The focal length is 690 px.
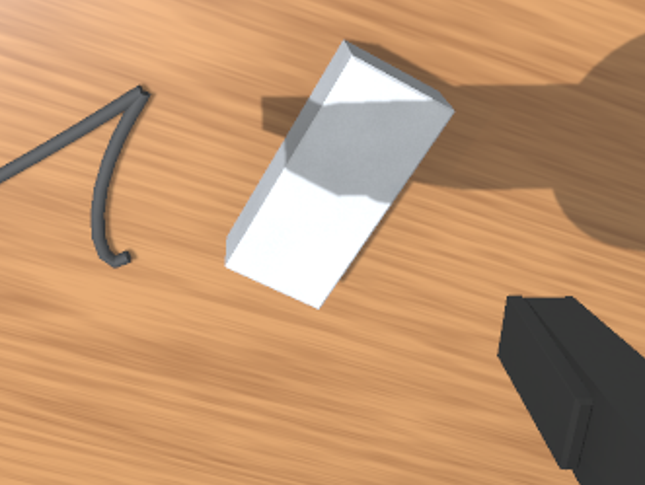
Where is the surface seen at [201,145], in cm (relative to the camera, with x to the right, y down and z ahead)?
(-4.1, -3.3, 22.7)

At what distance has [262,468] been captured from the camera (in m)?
0.301

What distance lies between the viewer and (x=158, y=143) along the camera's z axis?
0.225 m

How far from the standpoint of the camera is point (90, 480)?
0.296m

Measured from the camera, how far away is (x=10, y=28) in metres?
0.201

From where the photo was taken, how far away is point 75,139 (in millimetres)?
217

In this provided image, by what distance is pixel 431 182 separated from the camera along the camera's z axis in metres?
0.242

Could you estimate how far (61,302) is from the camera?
252mm

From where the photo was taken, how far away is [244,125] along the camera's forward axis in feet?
0.738

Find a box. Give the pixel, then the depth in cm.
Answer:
(336, 176), 21.3 cm
